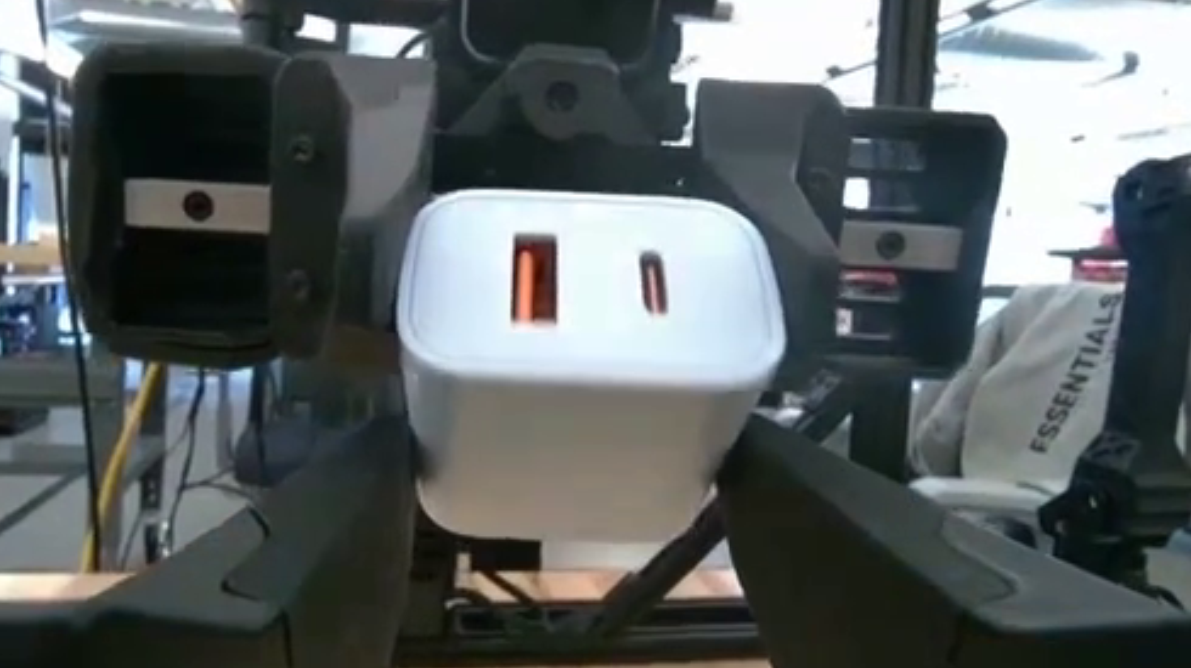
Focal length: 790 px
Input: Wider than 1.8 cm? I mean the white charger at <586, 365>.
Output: yes
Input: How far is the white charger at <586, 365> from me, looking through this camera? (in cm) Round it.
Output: 8 cm
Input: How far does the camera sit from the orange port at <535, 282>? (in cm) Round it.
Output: 9 cm
